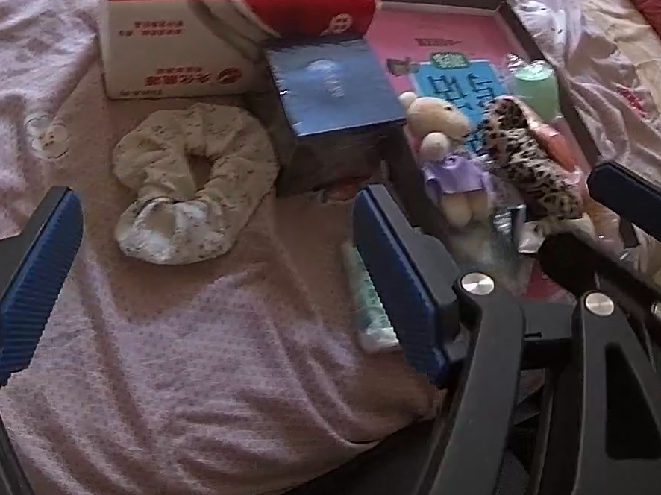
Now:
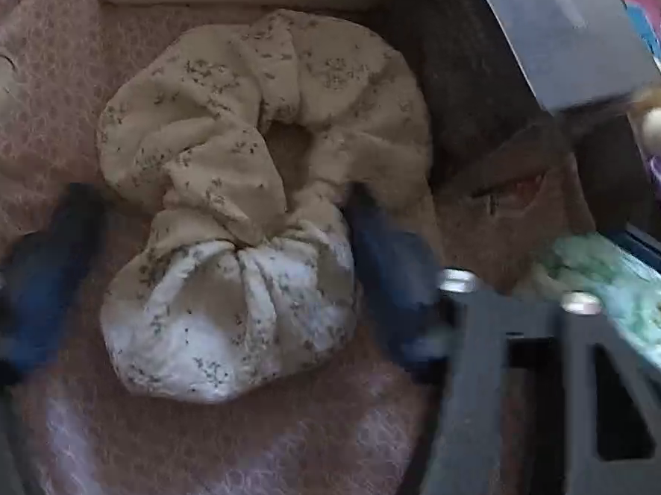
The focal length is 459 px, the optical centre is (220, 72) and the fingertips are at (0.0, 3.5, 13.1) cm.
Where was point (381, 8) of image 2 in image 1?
[252, 91]
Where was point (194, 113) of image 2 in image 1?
[155, 148]
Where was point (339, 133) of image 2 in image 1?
[223, 157]
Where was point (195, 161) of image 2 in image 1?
[156, 167]
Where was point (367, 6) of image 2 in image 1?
[243, 91]
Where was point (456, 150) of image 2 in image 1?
[286, 164]
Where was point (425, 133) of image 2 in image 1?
[270, 156]
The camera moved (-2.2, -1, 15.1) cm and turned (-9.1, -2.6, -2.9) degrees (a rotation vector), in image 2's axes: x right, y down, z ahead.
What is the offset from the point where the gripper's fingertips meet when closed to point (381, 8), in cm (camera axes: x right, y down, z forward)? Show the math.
In image 1: (252, 91)
Lens distortion: too large to triangulate
Depth by eye ≈ 15.4 cm
Right of the camera ≈ 5.7 cm
Down from the camera ≈ -2.2 cm
From the fingertips = (right, down, depth) - fingertips = (5.7, -2.2, 15.4) - (0.0, 3.5, 13.1) = (5.7, -5.7, 2.3) cm
Is that point where the fingertips would close? no
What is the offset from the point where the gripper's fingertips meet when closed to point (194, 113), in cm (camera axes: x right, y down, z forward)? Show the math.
In image 1: (155, 148)
Lens distortion: too large to triangulate
Depth by eye ≈ 11.2 cm
Right of the camera = (x - centre x) · depth / focal length = (194 - 220) · 11.2 / 459 = -0.6 cm
Down from the camera = (y - centre y) · depth / focal length = (113 - 72) · 11.2 / 459 = 1.0 cm
From the fingertips = (right, down, depth) - fingertips = (-0.6, 1.0, 11.2) - (0.0, 3.5, 13.1) = (-0.6, -2.5, -1.9) cm
Is that point where the fingertips would close? no
